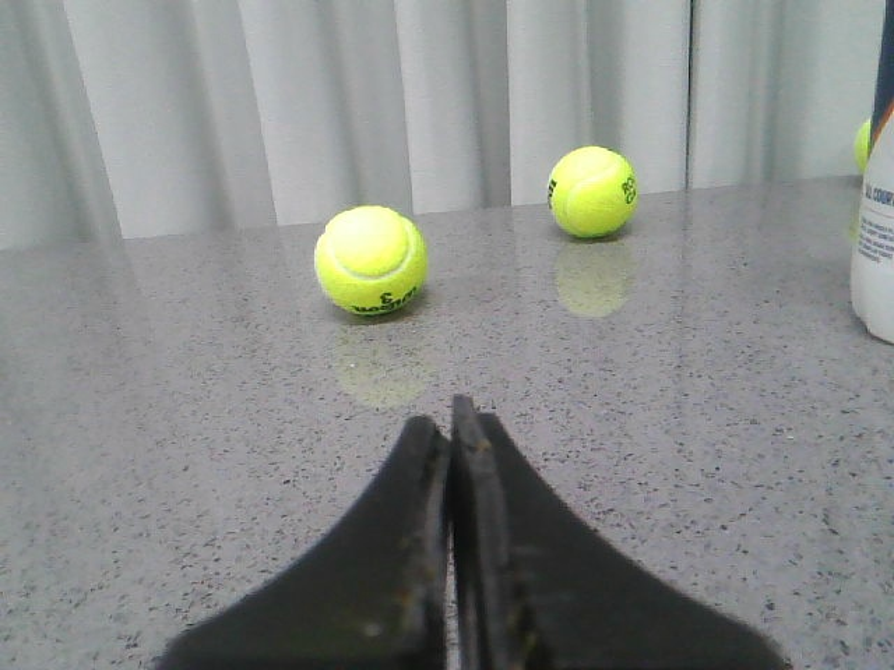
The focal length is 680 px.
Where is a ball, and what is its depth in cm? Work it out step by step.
Position in the image: (370, 258)
Opposite edges: (314, 260), (426, 260)
Apparent span = 426 − 314 = 112 px
True span ≈ 6.8 cm
Distance = focal length × true span ÷ apparent span = 680 × 6.8 ÷ 112 = 41.3 cm
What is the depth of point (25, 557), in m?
0.26
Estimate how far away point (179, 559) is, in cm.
24.5
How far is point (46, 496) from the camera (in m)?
0.29
